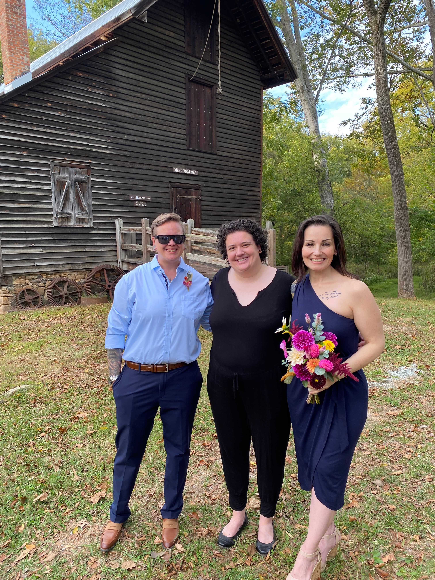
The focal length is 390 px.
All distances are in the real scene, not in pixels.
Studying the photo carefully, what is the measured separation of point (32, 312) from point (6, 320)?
92 cm

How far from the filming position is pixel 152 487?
10.9 feet

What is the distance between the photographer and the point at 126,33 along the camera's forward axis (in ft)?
37.1

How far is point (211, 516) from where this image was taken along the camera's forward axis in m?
2.99

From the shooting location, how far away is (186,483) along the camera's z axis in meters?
3.45

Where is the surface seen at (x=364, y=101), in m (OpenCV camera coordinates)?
(6.74, -8.62, 17.84)

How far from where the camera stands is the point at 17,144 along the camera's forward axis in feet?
32.2

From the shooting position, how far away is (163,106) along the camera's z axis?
12.3 meters

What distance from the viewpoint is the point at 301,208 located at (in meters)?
21.0

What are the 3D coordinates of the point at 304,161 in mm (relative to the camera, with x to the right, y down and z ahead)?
(4506, -6660, 20250)

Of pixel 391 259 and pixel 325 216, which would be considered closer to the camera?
pixel 325 216

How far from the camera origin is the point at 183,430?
8.57 feet

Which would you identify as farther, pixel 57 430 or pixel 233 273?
pixel 57 430

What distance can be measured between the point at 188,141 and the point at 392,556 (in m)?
12.6

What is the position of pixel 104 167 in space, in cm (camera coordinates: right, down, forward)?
(-331, -356, 1136)

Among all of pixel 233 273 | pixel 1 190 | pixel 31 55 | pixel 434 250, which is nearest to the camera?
pixel 233 273

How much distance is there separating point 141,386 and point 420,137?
2046 centimetres

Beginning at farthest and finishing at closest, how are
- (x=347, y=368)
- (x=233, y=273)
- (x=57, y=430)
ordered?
(x=57, y=430) → (x=233, y=273) → (x=347, y=368)

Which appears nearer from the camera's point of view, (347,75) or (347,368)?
(347,368)

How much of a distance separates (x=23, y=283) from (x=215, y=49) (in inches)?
399

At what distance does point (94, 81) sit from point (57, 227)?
423cm

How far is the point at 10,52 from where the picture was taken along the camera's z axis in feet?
34.1

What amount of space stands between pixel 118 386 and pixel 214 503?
1.38 m
